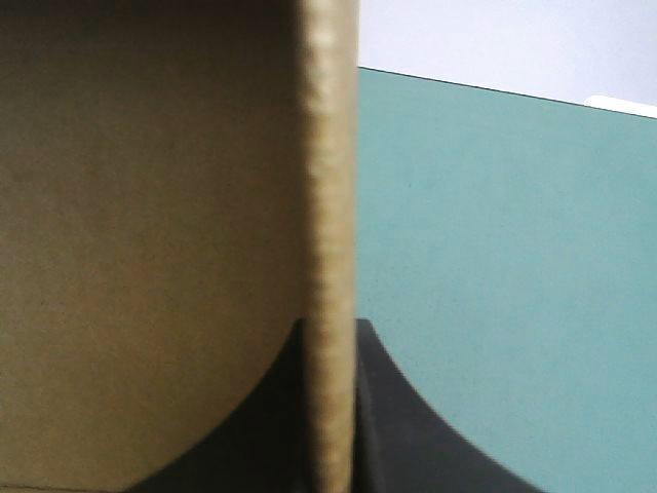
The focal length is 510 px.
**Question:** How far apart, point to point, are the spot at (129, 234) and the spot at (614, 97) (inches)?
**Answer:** 22.7

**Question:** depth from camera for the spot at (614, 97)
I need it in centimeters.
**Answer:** 56.7

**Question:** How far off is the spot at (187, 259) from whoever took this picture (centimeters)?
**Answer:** 16.0

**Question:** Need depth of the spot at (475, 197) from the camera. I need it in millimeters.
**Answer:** 511

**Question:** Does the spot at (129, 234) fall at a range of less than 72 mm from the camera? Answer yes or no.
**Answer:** No.

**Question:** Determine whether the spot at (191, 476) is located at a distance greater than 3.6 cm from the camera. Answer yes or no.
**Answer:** Yes.

